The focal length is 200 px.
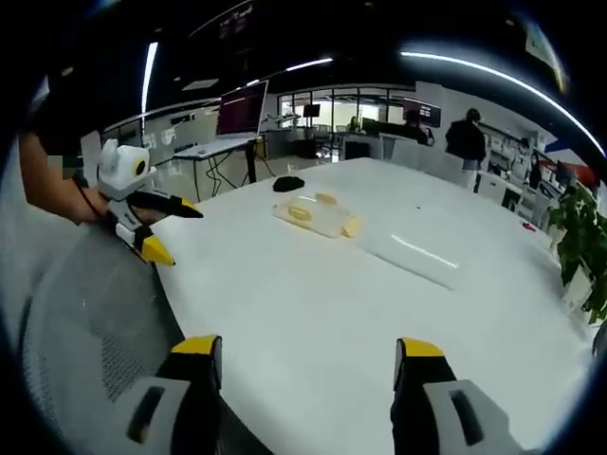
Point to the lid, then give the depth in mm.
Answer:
(410, 257), 317 mm

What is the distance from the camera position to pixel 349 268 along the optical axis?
0.300m

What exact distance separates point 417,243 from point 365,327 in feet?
0.753

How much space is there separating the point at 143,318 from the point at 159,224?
1.055 feet

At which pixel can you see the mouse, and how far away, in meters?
(287,184), 0.582 meters

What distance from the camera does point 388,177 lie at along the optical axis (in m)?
0.735

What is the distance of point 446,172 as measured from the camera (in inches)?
33.70

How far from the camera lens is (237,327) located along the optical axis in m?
0.214

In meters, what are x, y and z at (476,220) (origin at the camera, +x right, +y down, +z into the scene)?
(0.533, -0.066, 0.449)

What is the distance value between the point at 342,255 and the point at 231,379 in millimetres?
247

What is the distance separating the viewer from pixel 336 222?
0.407 meters

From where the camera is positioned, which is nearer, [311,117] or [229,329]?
[229,329]

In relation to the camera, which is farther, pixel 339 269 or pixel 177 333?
pixel 339 269

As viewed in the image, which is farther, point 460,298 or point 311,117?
point 311,117

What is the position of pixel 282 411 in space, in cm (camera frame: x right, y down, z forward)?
(-2.1, 15.6, 13.3)

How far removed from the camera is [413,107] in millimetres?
1912

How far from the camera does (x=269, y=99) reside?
463.9cm

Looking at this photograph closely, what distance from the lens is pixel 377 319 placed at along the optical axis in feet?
0.721

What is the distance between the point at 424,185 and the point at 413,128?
190.1 centimetres
